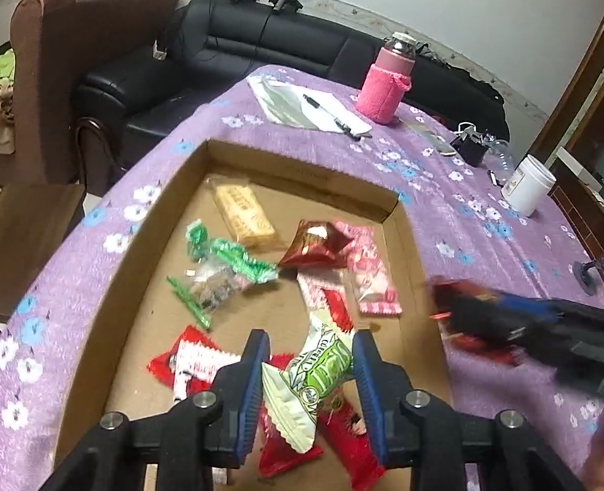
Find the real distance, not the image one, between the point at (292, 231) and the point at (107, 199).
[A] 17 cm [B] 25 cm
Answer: [A] 17 cm
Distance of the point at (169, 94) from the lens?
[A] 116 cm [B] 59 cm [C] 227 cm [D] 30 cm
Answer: [A] 116 cm
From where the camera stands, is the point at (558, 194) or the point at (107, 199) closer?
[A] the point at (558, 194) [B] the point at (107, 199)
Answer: [B] the point at (107, 199)
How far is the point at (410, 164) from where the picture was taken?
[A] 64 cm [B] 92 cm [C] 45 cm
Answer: [C] 45 cm
